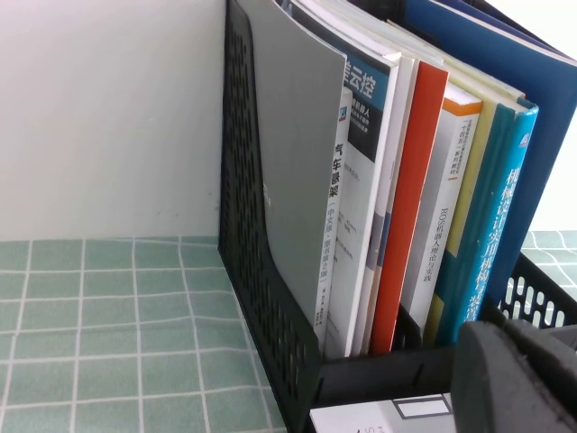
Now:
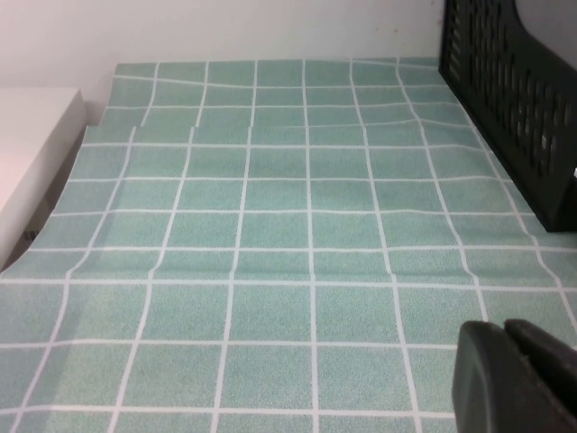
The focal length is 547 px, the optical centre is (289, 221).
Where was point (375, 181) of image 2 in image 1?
[144, 399]
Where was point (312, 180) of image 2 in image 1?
[78, 404]
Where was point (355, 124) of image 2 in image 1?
[131, 323]
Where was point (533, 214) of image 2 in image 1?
[285, 428]
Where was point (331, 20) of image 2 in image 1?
[112, 204]
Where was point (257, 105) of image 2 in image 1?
[27, 299]
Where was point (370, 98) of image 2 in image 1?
[150, 286]
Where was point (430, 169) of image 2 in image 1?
[199, 378]
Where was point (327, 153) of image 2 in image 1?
[98, 364]
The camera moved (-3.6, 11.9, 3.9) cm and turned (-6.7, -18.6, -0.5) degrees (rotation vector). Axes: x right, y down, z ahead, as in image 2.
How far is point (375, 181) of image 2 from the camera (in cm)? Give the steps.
Same point in image 1: (144, 399)
Lens distortion: small
Without the rotation = (144, 399) rotated by (6.7, 18.6, 0.5) degrees = (325, 325)
Shift in y = 325 - 181 = 144 px
Pixels from centre = 325 - 221 = 104 px
Depth = (focal length · move down - pixels from centre · move ahead) / shift = (547 · 11.9 - 104 · 3.9) / 144 = (6509.3 - 405.6) / 144 = 6103.7 / 144 = 42.4 cm
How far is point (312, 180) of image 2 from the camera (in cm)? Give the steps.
Same point in image 1: (78, 404)
Lens distortion: small
Without the rotation = (78, 404) rotated by (6.7, 18.6, 0.5) degrees = (267, 324)
Shift in y = 324 - 180 = 144 px
Pixels from centre = 324 - 221 = 103 px
Depth = (focal length · move down - pixels from centre · move ahead) / shift = (547 · 11.9 - 103 · 3.9) / 144 = (6509.3 - 401.7) / 144 = 6107.6 / 144 = 42.4 cm
